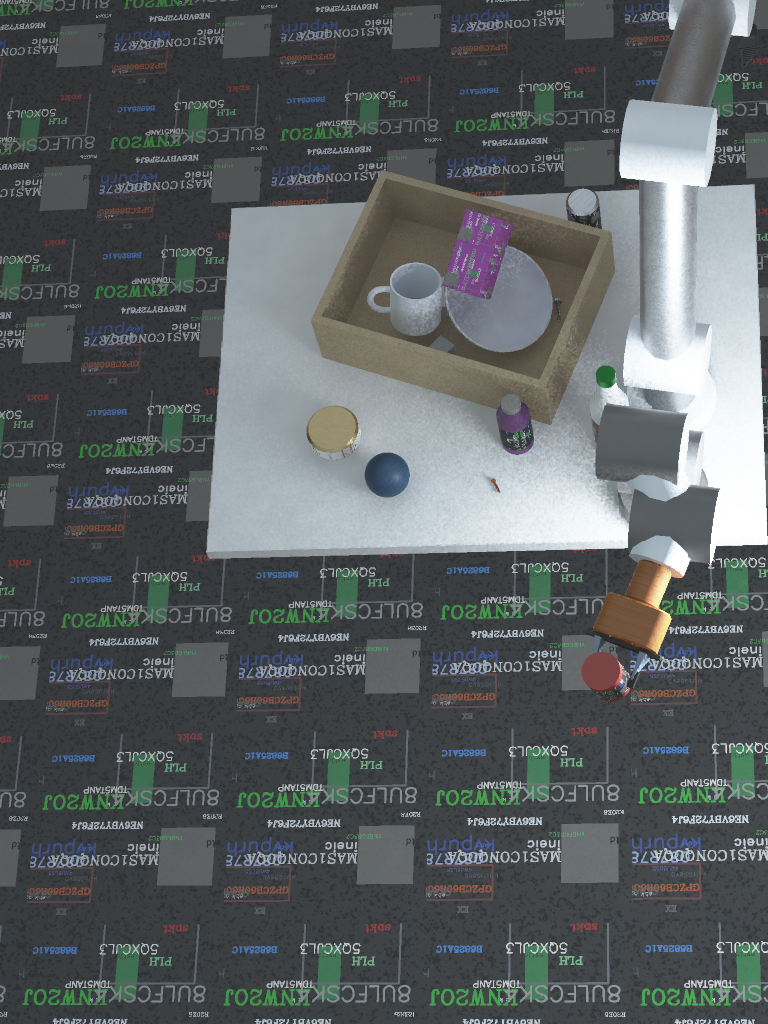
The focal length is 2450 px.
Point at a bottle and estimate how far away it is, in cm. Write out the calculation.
Position in the image: (605, 676)
Edge pixels: (592, 690), (619, 663)
Size in the image = √((619 - 592)² + (690 - 663)²) = 38 px
Actual size ≈ 5.2 cm
Distance from the camera = focal length × actual size / size in the image = 2450 × 5.2 / 38 = 335.3 cm
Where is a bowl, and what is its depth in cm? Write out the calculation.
Position in the image: (506, 308)
Edge pixels: (462, 333), (545, 276)
Size in the image = √((545 - 462)² + (333 - 276)²) = 101 px
Actual size ≈ 16.9 cm
Distance from the camera = focal length × actual size / size in the image = 2450 × 16.9 / 101 = 410.0 cm
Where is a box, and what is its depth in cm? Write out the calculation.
Position in the image: (478, 254)
Edge pixels: (466, 292), (489, 216)
Size in the image = √((489 - 466)² + (292 - 216)²) = 79 px
Actual size ≈ 12.4 cm
Distance from the camera = focal length × actual size / size in the image = 2450 × 12.4 / 79 = 384.6 cm
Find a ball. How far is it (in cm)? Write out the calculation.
Position in the image: (387, 474)
Edge pixels: (387, 452), (387, 497)
Size in the image = 497 - 452 = 45 px
Actual size ≈ 7.1 cm
Distance from the camera = focal length × actual size / size in the image = 2450 × 7.1 / 45 = 386.6 cm
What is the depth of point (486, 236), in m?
3.853
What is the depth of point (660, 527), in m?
3.400
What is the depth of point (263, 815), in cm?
462.1
